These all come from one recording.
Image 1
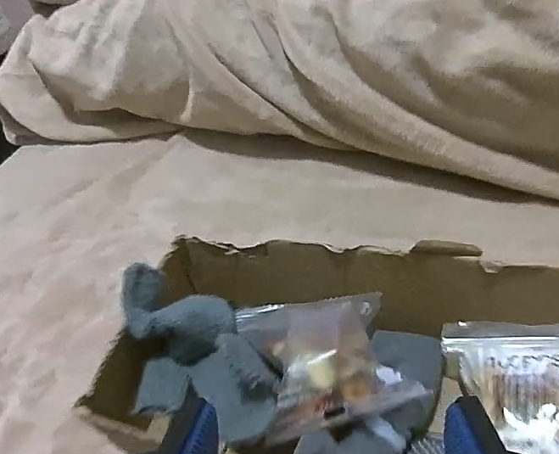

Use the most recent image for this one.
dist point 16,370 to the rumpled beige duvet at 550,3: 0.46 m
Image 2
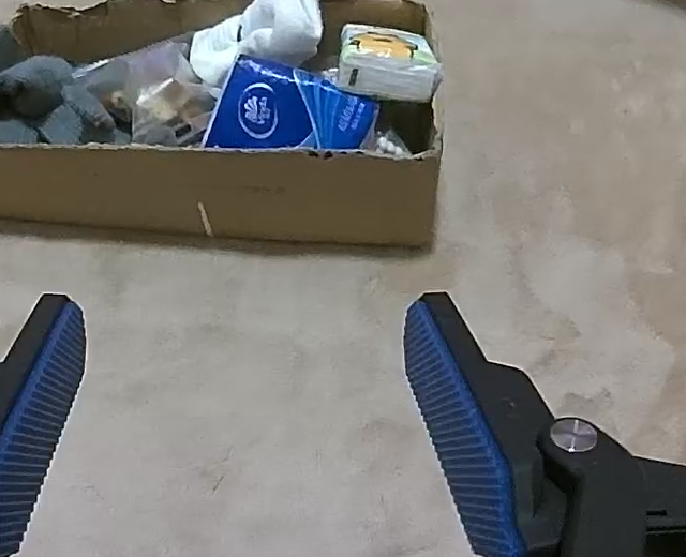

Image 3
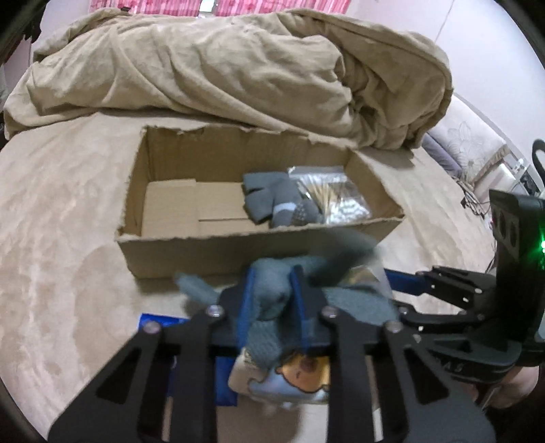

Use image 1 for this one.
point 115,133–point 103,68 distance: 0.08 m
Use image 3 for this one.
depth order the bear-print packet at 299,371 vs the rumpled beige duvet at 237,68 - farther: The rumpled beige duvet
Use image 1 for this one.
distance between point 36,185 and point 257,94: 0.29 m
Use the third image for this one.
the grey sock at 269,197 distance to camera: 0.20 m
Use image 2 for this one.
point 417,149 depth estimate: 0.32 m
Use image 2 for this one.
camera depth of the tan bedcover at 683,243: 0.33 m
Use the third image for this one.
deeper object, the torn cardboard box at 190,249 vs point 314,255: Point 314,255
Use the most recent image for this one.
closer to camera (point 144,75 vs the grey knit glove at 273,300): The grey knit glove at 273,300
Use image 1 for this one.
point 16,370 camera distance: 0.35 m
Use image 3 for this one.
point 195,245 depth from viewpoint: 0.11 m
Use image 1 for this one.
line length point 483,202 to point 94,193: 0.37 m
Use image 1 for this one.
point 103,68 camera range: 0.54 m
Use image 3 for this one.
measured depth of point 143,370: 0.04 m
